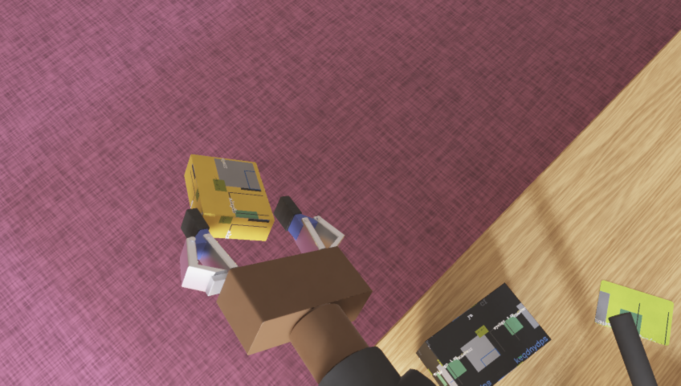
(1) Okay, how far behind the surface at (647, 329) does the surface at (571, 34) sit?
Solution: 928 mm
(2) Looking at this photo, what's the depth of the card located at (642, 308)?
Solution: 735 mm
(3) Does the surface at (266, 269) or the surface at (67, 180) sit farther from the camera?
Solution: the surface at (67, 180)
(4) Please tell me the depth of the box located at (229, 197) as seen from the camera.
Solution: 558 mm
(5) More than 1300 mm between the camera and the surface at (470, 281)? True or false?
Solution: false
